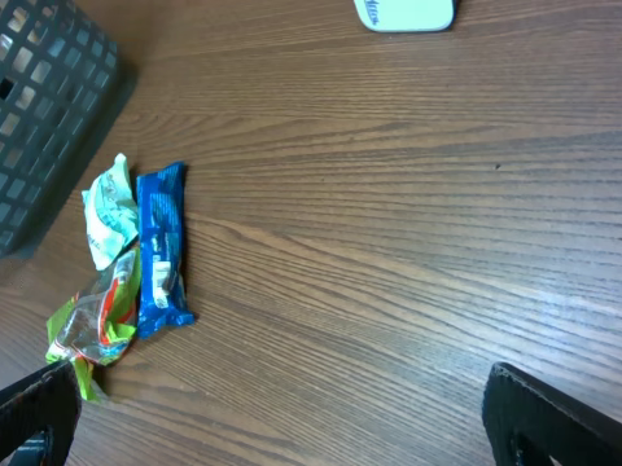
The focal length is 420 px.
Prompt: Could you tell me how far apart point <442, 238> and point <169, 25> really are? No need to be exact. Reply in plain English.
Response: About 0.50 m.

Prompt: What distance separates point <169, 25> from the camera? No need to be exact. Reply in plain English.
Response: 0.59 m, roughly.

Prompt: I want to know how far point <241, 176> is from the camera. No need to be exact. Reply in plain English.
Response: Estimated at 0.44 m.

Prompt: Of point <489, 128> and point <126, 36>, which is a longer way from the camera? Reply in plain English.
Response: It's point <126, 36>.

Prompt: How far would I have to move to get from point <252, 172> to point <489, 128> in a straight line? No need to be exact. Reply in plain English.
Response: About 0.22 m, straight-line.

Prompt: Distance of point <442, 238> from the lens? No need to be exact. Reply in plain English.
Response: It's roughly 0.33 m from the lens.

